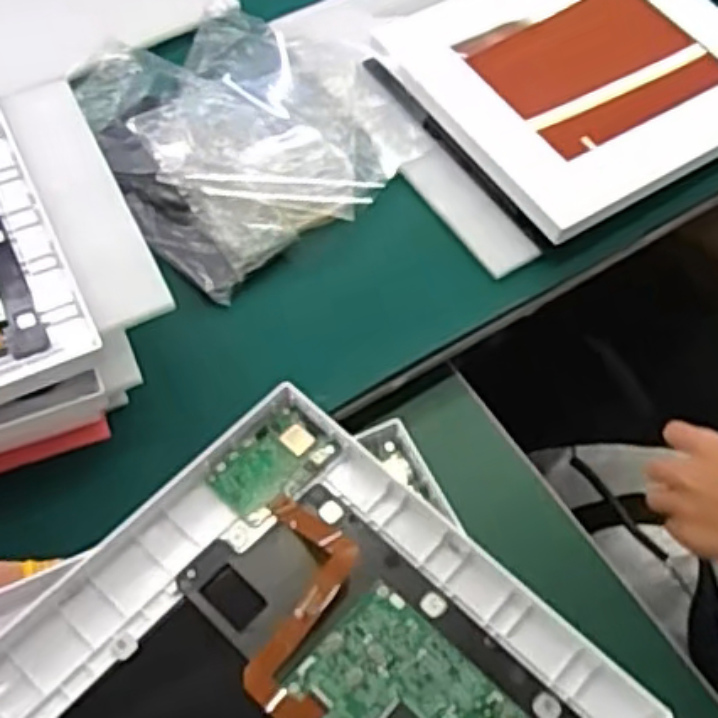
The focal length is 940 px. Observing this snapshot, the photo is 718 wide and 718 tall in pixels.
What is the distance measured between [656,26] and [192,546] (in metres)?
0.636

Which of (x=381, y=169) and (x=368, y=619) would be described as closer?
(x=368, y=619)

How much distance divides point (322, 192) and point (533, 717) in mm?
449

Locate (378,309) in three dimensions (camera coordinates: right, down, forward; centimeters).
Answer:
(1.4, -3.7, 70.0)

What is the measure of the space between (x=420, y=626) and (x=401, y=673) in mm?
24

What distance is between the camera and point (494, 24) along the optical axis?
0.828 m

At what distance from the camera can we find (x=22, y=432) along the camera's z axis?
58.0 cm

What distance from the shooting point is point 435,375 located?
717 millimetres

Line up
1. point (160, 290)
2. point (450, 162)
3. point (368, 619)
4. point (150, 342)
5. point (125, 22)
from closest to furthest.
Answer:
point (368, 619) → point (160, 290) → point (150, 342) → point (450, 162) → point (125, 22)

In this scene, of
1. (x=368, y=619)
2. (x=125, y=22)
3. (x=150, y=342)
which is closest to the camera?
(x=368, y=619)

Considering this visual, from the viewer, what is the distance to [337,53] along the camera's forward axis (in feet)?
2.711

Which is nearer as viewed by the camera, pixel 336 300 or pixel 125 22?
pixel 336 300

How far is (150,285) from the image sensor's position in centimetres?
61.7

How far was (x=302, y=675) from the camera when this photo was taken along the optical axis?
1.481 ft

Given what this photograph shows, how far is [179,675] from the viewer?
0.882m

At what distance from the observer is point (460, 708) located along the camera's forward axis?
0.449 meters

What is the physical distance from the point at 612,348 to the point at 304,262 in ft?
1.667

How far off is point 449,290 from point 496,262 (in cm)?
5.6

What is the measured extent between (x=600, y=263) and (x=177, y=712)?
0.555 meters

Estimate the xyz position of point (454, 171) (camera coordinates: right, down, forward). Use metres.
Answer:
(0.078, -0.155, 0.765)

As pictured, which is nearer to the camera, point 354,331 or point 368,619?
point 368,619

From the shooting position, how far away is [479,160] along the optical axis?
75.7cm

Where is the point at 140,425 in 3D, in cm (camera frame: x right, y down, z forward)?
(-15.2, 4.6, 65.9)
